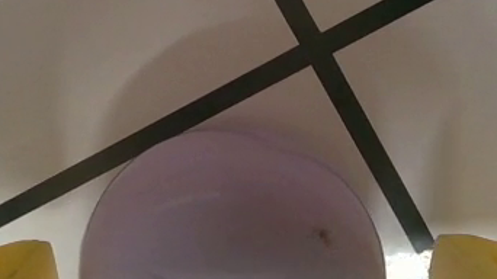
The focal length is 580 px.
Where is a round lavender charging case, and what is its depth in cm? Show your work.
Position in the image: (234, 263)
Edges: (82, 264), (382, 264)
Size in pixels = 382 - 82 = 300 px
True size ≈ 4.6 cm
Distance from the camera = focal length · true size / size in pixels = 580 · 4.6 / 300 = 8.9 cm
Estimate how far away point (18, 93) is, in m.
0.102
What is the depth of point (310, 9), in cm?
9.4
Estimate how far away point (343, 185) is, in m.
0.089
